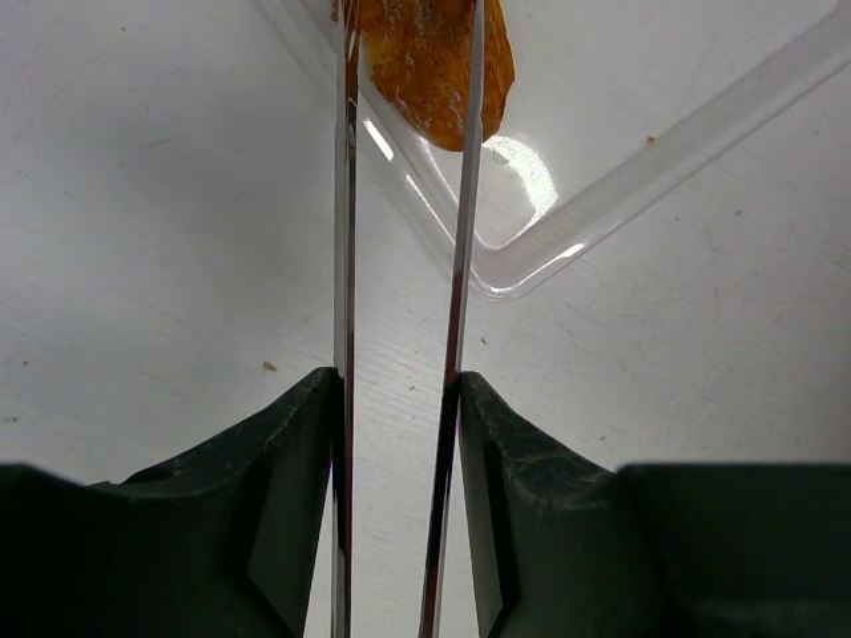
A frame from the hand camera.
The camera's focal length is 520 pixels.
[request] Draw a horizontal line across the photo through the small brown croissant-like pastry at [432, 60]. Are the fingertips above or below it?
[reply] In the photo, the fingertips are below the small brown croissant-like pastry at [432, 60].
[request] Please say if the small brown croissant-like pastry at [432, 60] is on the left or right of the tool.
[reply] Right, I think.
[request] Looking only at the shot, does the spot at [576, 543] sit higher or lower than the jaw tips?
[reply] The spot at [576, 543] is lower in the shot.
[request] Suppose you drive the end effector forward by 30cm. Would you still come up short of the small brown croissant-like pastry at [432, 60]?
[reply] No
